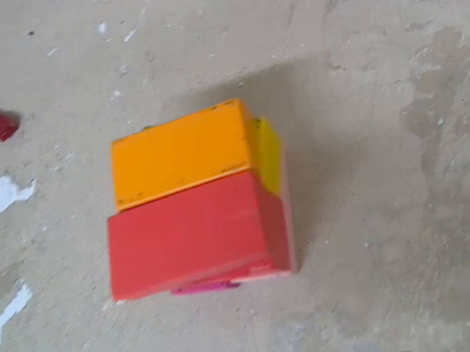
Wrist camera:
### how wide the yellow block at <201, 148> is? Answer in inches.
1.1 inches

### Length of the yellow block at <201, 148>? Answer in inches.
2.4 inches

### distance camera the yellow block at <201, 148>
Answer in inches.
6.2 inches

